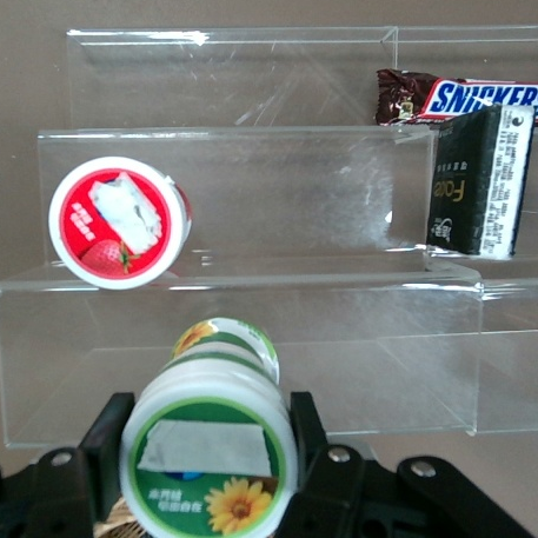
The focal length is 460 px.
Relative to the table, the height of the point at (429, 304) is fifteen centimetres.
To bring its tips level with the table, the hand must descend twenty-one centimetres.
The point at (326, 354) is fifteen centimetres above the table.
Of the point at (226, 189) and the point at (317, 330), the point at (226, 189) is lower.
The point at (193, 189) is nine centimetres above the table.
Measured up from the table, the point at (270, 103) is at zero centimetres.
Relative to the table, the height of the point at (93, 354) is fourteen centimetres.
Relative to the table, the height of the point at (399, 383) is fifteen centimetres.
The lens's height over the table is thirty-six centimetres.
